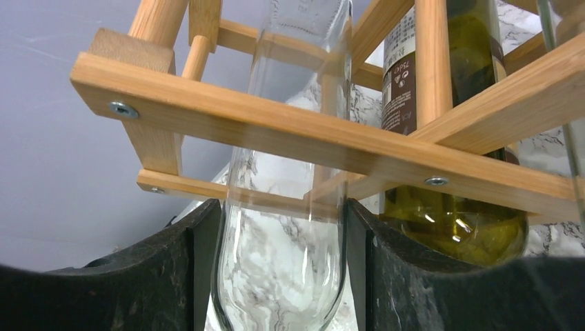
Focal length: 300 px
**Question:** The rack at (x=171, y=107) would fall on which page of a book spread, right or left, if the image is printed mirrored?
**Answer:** right

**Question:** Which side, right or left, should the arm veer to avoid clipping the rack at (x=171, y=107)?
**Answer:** right

